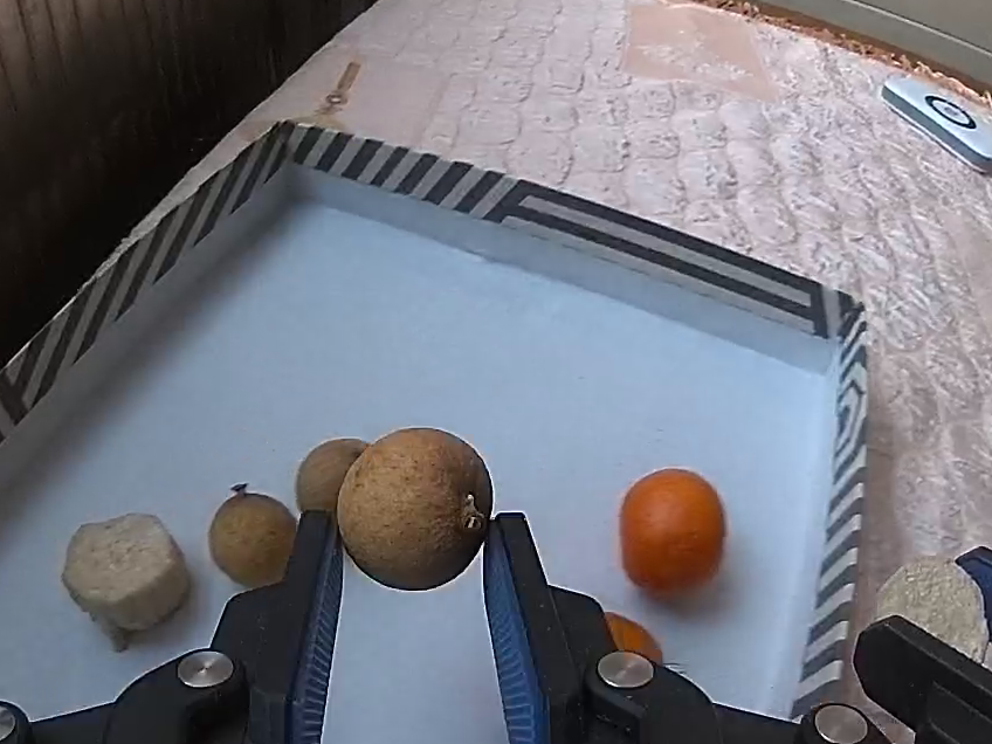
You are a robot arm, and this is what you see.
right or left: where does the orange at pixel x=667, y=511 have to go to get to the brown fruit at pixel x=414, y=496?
left
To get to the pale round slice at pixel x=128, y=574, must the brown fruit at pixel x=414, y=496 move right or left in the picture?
left
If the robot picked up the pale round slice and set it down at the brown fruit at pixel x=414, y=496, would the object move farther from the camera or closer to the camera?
closer
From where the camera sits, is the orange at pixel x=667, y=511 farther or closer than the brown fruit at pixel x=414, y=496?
farther
